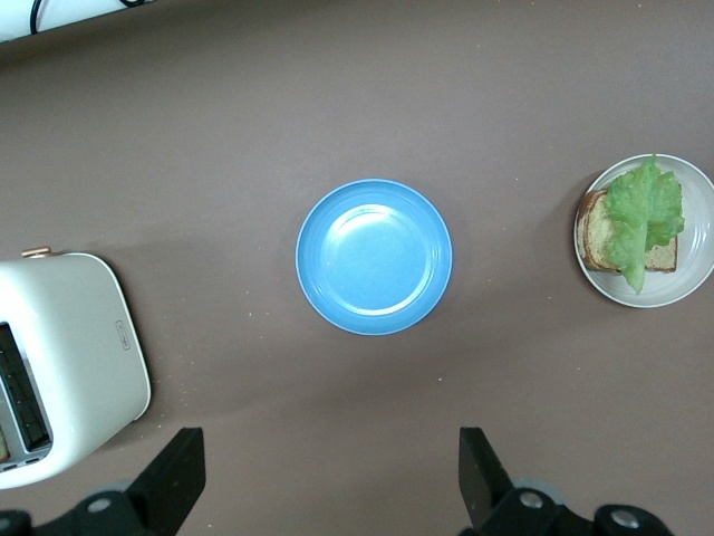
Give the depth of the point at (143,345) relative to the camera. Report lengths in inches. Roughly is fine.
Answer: 23 inches.
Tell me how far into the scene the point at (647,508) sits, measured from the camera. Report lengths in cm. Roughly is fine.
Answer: The point at (647,508) sits about 61 centimeters away.
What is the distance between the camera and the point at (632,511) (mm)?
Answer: It's roughly 95 millimeters from the lens.
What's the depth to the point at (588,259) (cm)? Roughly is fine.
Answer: 55 centimeters, roughly.
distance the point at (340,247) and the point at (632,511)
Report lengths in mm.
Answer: Estimated: 480 millimeters.
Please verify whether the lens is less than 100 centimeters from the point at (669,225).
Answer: yes
